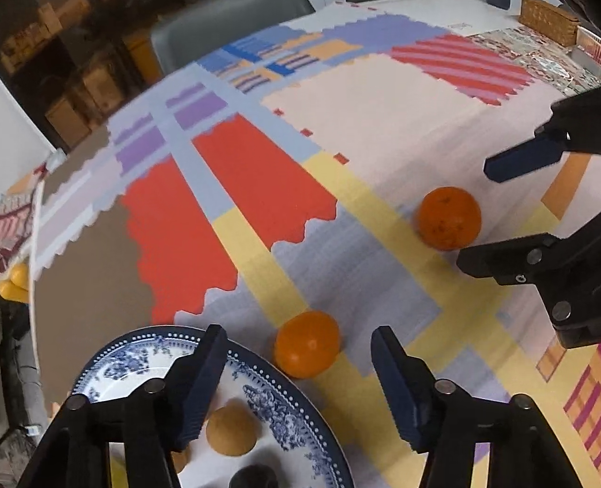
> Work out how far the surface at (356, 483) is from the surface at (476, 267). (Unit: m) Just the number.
0.127
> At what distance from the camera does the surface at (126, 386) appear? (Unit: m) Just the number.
0.151
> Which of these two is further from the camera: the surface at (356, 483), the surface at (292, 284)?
surface at (292, 284)
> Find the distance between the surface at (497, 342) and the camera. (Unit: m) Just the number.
0.134
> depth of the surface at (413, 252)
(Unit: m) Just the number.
0.173
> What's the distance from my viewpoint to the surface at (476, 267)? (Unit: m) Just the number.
0.112
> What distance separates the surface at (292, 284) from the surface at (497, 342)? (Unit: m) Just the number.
0.134
